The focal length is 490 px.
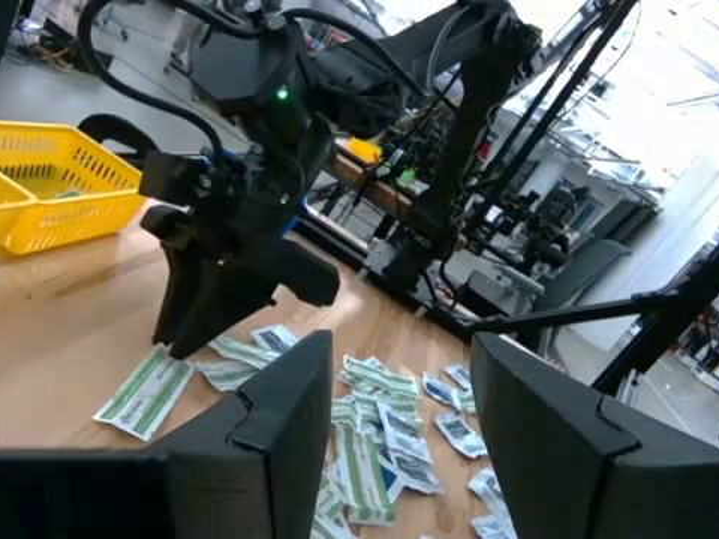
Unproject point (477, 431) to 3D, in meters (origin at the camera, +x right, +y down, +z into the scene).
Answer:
(0.127, 0.176, 0.524)

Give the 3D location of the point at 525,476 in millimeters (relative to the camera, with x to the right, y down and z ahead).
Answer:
(27, 33, 78)

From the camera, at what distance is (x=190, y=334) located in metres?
0.34

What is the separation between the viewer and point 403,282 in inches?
29.92

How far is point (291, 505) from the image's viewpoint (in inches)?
2.79

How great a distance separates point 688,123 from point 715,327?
1.68m

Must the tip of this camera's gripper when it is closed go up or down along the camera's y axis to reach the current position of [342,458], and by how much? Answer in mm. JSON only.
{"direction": "down", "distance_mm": 122}

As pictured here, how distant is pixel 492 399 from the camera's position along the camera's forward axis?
3.54 inches

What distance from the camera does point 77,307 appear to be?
349 millimetres

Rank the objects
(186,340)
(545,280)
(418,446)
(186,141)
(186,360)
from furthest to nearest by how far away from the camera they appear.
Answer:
(186,141) > (545,280) > (418,446) > (186,360) > (186,340)

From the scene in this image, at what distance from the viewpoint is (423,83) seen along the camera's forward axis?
418 mm

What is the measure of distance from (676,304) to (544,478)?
0.75 m

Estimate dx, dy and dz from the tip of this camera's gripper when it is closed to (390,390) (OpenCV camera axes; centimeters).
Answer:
(2.1, 10.2, 38.2)

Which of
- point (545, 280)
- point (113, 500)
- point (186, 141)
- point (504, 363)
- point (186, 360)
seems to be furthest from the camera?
point (186, 141)

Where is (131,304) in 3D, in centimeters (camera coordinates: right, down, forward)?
(-18.3, 2.8, 38.7)

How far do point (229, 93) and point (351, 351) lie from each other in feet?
1.02

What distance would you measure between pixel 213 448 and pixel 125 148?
2.129ft

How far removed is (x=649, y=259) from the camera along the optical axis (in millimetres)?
3680

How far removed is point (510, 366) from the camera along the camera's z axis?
0.09 m

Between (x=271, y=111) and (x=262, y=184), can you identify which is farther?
(x=262, y=184)

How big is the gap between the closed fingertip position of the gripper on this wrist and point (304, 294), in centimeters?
20.7

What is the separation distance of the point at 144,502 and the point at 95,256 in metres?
0.44

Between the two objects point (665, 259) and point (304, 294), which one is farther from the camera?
point (665, 259)

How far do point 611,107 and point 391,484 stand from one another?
4579 millimetres

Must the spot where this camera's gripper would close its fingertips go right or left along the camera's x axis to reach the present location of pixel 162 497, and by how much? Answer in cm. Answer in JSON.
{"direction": "left", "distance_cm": 2.4}

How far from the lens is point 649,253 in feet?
12.10

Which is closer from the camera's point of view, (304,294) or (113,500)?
(113,500)
